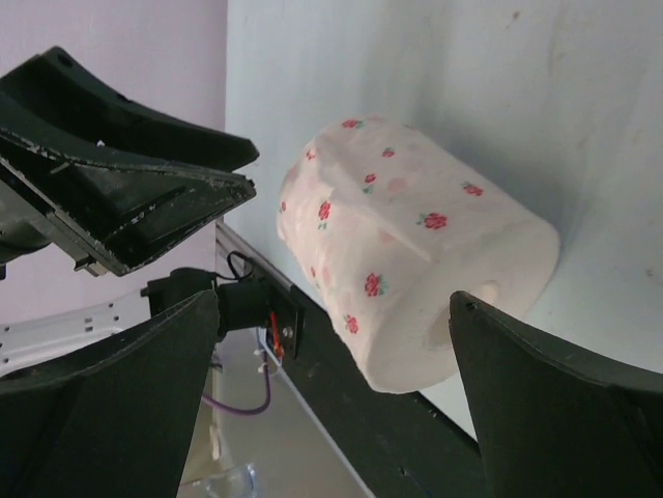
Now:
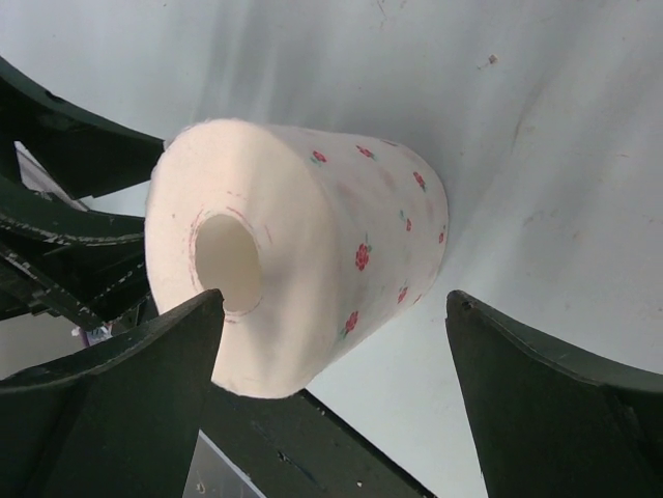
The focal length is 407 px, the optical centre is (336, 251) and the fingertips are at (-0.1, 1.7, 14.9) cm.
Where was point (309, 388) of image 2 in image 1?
[423, 391]
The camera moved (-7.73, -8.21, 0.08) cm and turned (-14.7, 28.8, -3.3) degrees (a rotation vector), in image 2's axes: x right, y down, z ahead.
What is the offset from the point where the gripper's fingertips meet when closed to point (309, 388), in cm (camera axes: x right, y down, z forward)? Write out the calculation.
In image 1: (423, 391)
Lens distortion: small
Corrected for the turn = (423, 391) rotated by (14.7, -28.8, 3.3) degrees = (208, 280)
Shift in y = 280 - 388 = -108 px
Pixels from centre = 280 - 251 = 29 px
Depth = (focal length × move down - pixels from centre × move ahead) / shift = (407 × (-8.21) - 29 × 0.08) / (-108) = (-3341.47 - 2.32) / (-108) = -3343.79 / (-108) = 31.0 cm
Right of the camera = (x - centre x) × depth / focal length = (309 - 336) × 31.0 / 407 = -2.1 cm
Down from the camera = (y - centre y) × depth / focal length = (388 - 251) × 31.0 / 407 = 10.4 cm
Offset = (right, down, depth) - fingertips = (-2.1, 10.4, 31.0) - (-0.1, 1.7, 14.9) = (-2.0, 8.7, 16.1) cm
Would the fingertips close on that exact spot? no
